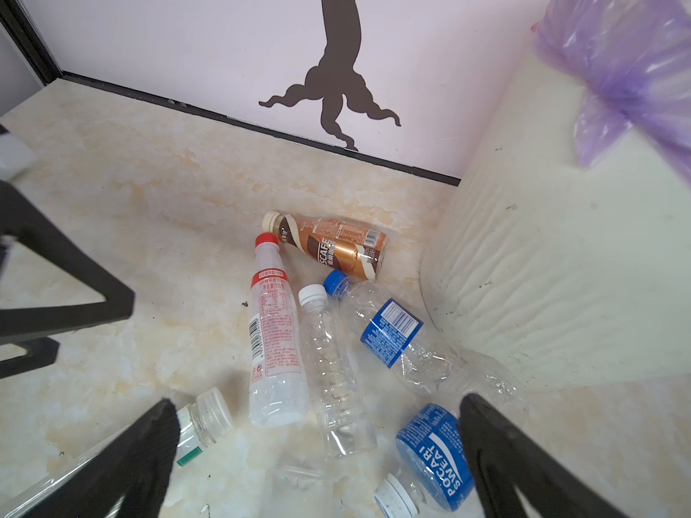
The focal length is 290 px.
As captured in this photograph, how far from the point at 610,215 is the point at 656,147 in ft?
0.116

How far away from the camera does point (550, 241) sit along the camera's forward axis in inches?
7.77

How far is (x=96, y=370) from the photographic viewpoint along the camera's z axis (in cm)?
28.8

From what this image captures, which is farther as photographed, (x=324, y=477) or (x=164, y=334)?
(x=164, y=334)

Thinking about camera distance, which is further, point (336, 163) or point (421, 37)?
point (336, 163)

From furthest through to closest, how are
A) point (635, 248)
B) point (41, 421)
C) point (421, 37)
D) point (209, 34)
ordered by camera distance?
point (209, 34) → point (421, 37) → point (41, 421) → point (635, 248)

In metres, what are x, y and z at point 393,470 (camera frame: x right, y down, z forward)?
(0.040, 0.174, 0.269)

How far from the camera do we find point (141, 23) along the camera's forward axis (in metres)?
0.438

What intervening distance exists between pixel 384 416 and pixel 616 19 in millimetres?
319

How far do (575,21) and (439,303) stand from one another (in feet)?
0.816

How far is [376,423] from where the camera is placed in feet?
1.020

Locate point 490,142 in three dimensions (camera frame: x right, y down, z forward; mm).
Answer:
(114, -88, 242)

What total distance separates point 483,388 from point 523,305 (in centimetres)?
9.0

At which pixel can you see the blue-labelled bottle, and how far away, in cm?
(435, 458), 24.8 cm

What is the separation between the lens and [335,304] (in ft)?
1.203

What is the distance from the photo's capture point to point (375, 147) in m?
0.530

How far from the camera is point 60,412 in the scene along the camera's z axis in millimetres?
266

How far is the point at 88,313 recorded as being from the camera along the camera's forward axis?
0.134 metres
